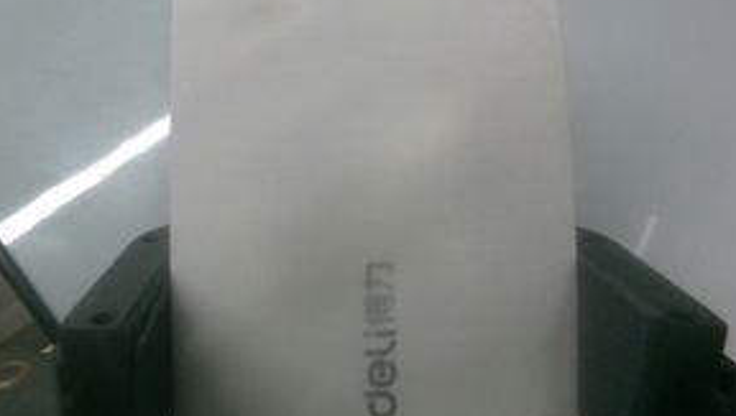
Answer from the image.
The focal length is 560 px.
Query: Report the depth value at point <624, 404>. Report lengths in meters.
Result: 0.08
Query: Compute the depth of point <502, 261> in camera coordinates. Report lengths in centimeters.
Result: 9
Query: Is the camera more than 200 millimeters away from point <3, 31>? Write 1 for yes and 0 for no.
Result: 0
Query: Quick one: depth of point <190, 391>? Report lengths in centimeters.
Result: 8
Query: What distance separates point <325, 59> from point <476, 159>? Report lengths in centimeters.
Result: 3
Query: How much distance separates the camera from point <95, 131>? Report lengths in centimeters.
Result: 11
